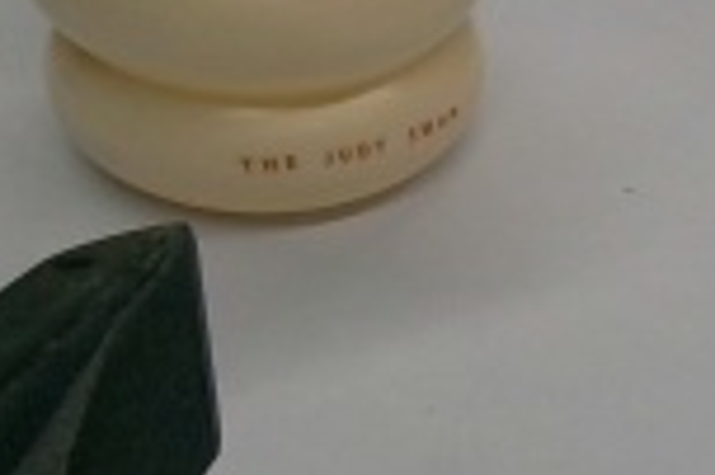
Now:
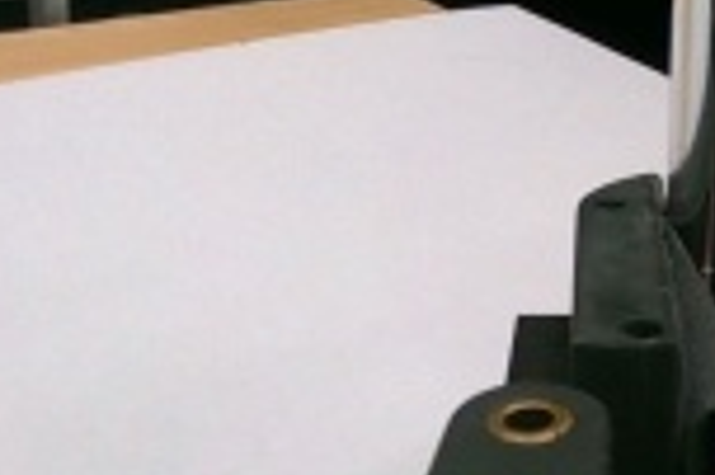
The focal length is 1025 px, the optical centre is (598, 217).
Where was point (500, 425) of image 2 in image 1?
on the gripper
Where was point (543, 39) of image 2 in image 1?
out of view
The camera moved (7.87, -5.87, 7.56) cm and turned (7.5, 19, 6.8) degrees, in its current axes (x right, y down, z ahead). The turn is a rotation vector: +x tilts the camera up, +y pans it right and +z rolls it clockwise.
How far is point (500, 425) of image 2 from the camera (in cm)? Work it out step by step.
Same point in image 1: it moves with the camera, so can't triangulate
Depth: about 7.2 cm
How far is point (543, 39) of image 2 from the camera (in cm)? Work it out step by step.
Same point in image 1: out of view, so can't triangulate
Depth: about 58.9 cm
